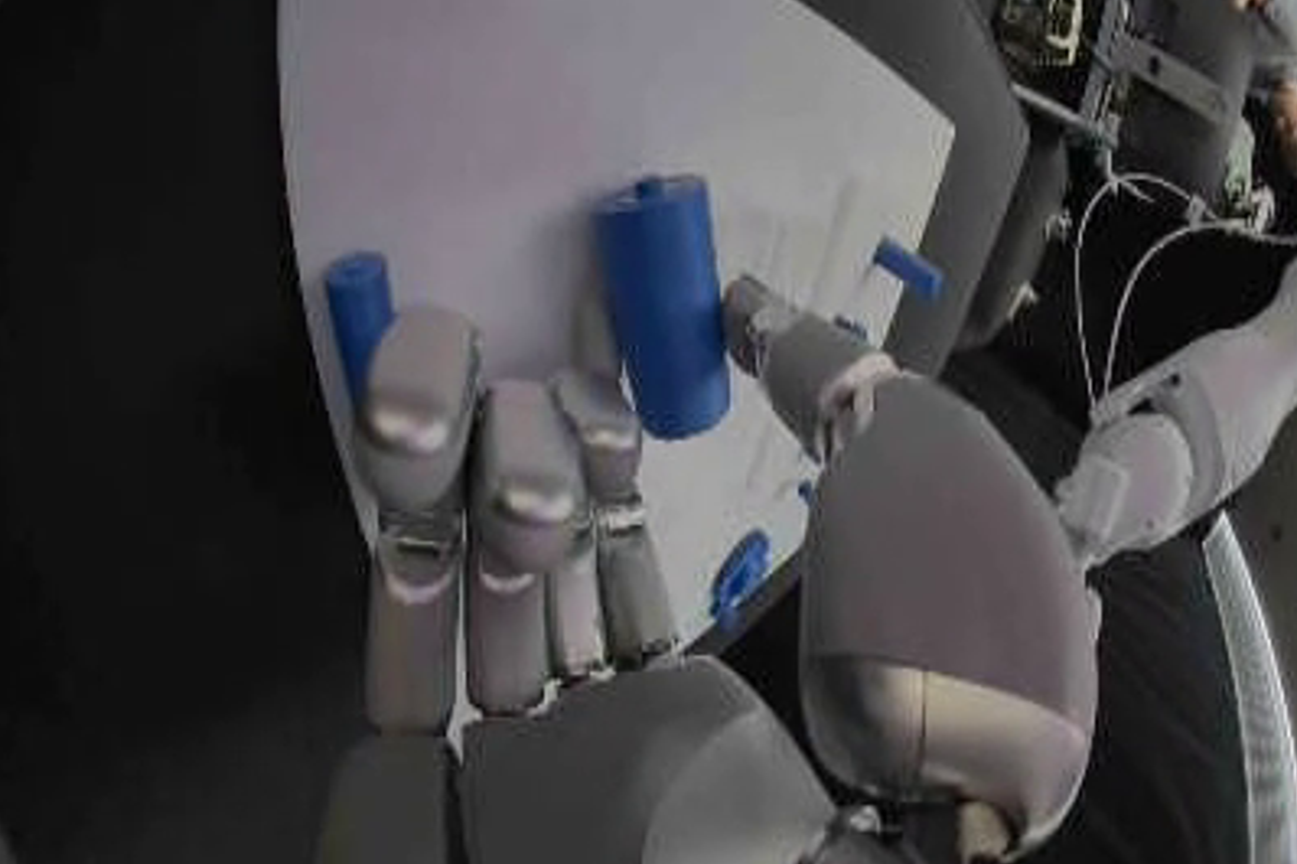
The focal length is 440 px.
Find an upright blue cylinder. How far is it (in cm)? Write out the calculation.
Location: (666, 298)
Edge pixels: (608, 314), (718, 303)
Span in the image = √((718 - 608)² + (314 - 303)²) = 111 px
Actual span ≈ 3.2 cm
Distance from the camera = focal length · actual span / span in the image = 440 · 3.2 / 111 = 12.7 cm
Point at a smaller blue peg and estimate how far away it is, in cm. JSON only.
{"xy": [356, 314], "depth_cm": 7.7}
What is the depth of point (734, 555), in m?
0.322
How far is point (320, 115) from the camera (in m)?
0.065
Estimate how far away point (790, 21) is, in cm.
12.9
